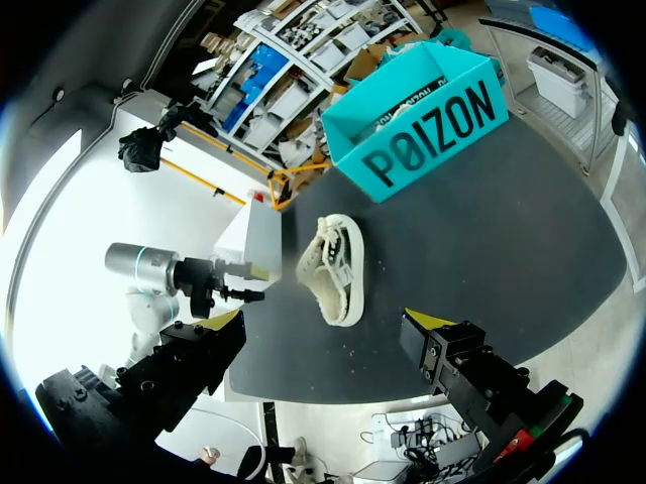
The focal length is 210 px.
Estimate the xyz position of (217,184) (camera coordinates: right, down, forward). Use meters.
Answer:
(-1.259, -0.655, 2.248)

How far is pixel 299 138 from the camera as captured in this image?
236.7 centimetres

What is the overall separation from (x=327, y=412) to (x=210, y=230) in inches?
74.30

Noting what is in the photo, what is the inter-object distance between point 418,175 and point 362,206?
0.160 m

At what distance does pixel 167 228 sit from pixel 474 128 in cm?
213.8

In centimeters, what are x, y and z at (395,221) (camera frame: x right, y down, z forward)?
(15.0, -3.8, 43.1)

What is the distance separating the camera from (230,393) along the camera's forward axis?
951 mm

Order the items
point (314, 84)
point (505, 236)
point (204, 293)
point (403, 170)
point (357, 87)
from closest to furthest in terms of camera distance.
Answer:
point (505, 236)
point (204, 293)
point (403, 170)
point (357, 87)
point (314, 84)

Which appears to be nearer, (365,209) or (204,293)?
(204,293)

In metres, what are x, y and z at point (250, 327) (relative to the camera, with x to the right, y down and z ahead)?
(-0.262, 0.315, 0.689)

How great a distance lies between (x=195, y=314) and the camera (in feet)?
1.078

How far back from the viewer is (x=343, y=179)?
2.038 ft

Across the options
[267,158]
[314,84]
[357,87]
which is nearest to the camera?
[357,87]

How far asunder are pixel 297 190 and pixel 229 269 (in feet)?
7.180

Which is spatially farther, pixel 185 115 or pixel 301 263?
pixel 185 115

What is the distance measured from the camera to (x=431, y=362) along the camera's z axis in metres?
0.073

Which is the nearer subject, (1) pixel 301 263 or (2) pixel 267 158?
(1) pixel 301 263

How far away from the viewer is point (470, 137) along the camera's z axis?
1.070 ft

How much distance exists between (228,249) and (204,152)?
1.675 meters

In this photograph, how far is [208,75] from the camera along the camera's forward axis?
1.973 metres

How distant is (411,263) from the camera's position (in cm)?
36.8

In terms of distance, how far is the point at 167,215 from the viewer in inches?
63.00

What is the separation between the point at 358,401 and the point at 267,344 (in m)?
0.359
